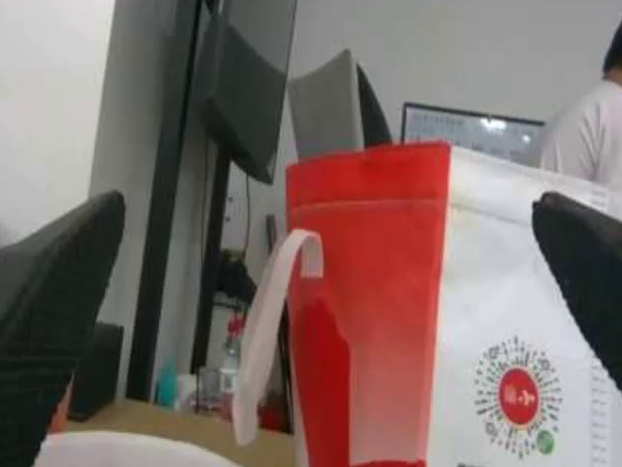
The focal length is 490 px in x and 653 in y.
### How far does the spot at pixel (156, 348) lie from the point of view of this shot? Give it in meters.
1.09

### I want to know how far the spot at pixel (526, 454) is from the camera. Give it in meters.
0.28

### How far away from the viewer does the spot at pixel (503, 78) sit? Give it in meters.
2.63

### Tell me the distance from the viewpoint to the spot at pixel (190, 295). Give it in meters.
1.36

### Work out how far the spot at pixel (479, 19) is from the camera's viewpoint. Give it in meters.
2.65

### What's the depth of the spot at pixel (207, 250) in this frame? Give it in meters.
1.45

### Between the spot at pixel (156, 348) and the spot at pixel (526, 454), how far is it? Give it in meters.
0.94

